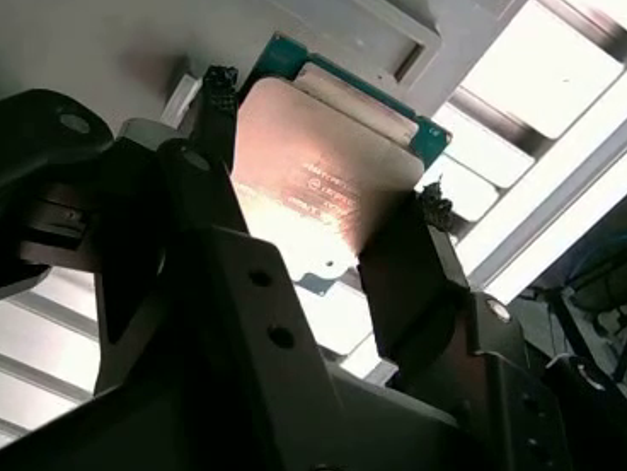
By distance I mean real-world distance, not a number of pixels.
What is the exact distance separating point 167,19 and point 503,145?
0.388ft

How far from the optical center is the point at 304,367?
77 millimetres

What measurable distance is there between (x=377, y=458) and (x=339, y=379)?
0.037ft

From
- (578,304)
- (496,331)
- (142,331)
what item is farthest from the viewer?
(578,304)

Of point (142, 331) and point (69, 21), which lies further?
point (69, 21)

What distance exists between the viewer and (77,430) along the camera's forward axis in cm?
6.5

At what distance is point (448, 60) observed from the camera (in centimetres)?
20.6

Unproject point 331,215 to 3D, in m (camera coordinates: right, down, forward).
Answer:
(0.004, -0.004, 0.153)

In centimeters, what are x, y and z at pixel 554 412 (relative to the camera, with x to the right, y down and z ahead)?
(3.4, 2.5, 9.8)

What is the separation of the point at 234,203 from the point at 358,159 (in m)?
0.049

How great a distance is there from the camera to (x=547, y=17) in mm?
207

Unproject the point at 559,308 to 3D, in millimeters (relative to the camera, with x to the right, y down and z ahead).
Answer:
(430, 126, 1223)

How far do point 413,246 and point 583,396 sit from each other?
0.047 meters

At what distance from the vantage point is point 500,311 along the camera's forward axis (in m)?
0.123

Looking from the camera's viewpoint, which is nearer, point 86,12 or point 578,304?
point 86,12

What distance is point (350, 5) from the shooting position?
0.610 feet

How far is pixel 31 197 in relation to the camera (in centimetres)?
9.7

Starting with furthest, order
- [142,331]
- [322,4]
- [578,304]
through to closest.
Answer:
1. [578,304]
2. [322,4]
3. [142,331]

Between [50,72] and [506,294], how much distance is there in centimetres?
18.5

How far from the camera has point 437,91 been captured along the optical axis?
0.696ft

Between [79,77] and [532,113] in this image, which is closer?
[79,77]

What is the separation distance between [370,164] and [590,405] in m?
0.064

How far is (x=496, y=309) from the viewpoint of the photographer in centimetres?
12.3
